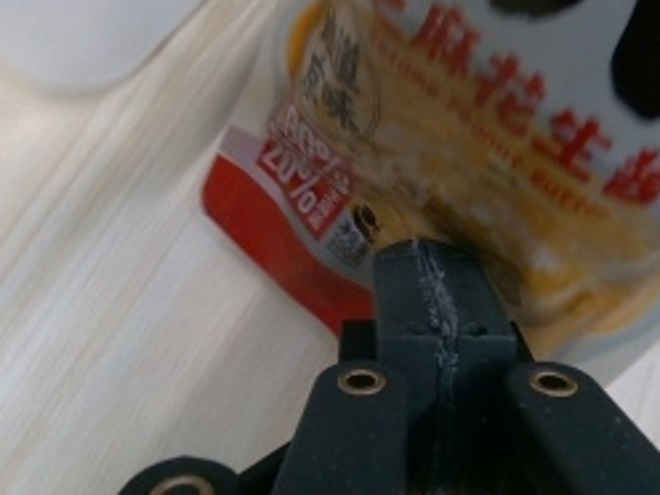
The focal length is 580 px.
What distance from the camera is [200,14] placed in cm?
18.0

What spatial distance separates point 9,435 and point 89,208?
0.188ft

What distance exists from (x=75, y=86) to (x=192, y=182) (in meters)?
0.04

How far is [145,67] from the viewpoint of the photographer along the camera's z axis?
0.565ft

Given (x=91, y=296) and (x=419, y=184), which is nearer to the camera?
(x=419, y=184)

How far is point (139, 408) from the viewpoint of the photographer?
0.457ft

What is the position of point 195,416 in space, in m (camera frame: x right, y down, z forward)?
(-0.032, 0.040, 0.139)

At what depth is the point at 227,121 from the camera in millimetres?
168

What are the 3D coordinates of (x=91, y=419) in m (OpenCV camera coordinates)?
(-0.055, 0.040, 0.138)

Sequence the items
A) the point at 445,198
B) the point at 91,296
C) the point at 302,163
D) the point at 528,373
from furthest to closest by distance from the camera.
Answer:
the point at 91,296
the point at 302,163
the point at 445,198
the point at 528,373

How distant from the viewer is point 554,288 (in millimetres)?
89

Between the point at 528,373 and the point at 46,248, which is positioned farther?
the point at 46,248

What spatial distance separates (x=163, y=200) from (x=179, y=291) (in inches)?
1.01

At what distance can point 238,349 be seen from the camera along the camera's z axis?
0.478 ft

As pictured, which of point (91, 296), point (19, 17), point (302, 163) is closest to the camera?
point (302, 163)

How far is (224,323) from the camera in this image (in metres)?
0.15

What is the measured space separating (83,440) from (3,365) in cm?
2.6

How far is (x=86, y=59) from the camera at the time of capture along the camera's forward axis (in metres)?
0.17

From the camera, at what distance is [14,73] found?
168 mm

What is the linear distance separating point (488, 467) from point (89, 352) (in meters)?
0.10

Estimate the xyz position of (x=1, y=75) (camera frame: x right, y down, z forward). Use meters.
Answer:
(-0.091, -0.048, 0.167)

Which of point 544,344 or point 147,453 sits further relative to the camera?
point 147,453
